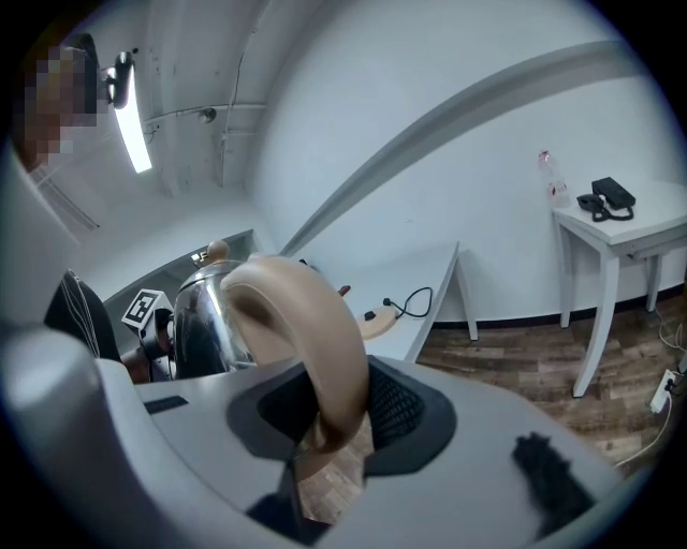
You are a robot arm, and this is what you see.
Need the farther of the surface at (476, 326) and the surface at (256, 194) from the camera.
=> the surface at (256, 194)
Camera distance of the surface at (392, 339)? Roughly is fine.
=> approximately 36 cm
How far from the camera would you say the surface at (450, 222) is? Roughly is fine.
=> approximately 88 cm
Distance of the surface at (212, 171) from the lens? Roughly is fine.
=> approximately 200 cm
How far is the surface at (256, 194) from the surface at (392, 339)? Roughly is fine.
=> approximately 292 cm
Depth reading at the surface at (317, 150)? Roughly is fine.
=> approximately 114 cm
